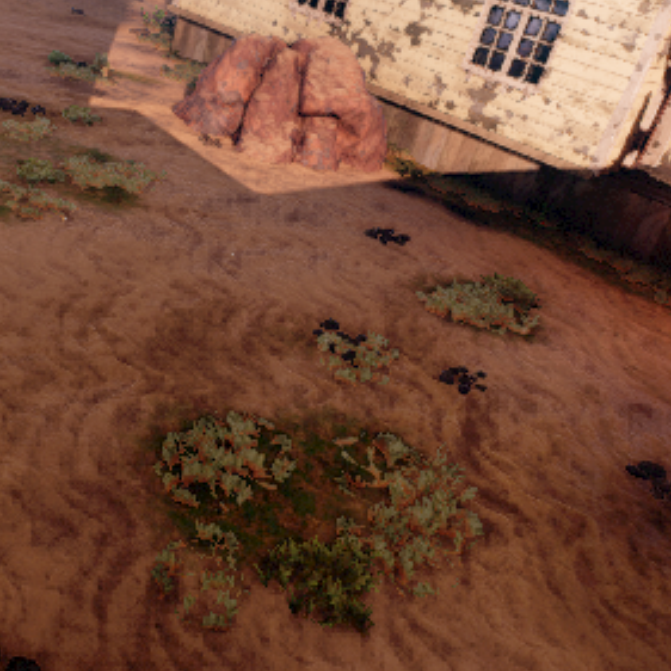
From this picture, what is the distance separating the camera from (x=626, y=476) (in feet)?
21.8

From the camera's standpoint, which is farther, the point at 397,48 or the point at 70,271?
the point at 397,48

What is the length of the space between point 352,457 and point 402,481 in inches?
14.8

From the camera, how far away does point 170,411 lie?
5.32m

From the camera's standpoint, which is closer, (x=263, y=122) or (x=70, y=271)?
(x=70, y=271)

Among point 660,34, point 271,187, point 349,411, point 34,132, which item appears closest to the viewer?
point 349,411

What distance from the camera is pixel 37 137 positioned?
30.2ft

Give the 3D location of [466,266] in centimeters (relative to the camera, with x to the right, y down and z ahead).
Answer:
(159, -92, 986)

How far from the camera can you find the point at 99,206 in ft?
26.2

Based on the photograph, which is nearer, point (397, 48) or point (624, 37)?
point (624, 37)

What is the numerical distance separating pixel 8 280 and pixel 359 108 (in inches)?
286

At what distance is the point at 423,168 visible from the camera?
1372 centimetres

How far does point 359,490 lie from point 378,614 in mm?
991

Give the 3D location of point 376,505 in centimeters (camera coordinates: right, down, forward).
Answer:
(22, 104, 511)

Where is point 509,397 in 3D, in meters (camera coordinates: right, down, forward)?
(1.48, 0.50, 7.14)

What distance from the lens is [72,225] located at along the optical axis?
738 centimetres

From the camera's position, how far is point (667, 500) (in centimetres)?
651

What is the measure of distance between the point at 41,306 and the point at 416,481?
317 cm

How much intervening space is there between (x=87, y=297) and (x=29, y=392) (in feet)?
4.73

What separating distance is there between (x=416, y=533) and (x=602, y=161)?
8.72 metres

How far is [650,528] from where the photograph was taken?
6.09 meters

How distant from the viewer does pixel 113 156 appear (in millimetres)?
9480

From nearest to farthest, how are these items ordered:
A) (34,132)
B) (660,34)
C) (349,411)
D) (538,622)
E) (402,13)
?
(538,622) < (349,411) < (34,132) < (660,34) < (402,13)
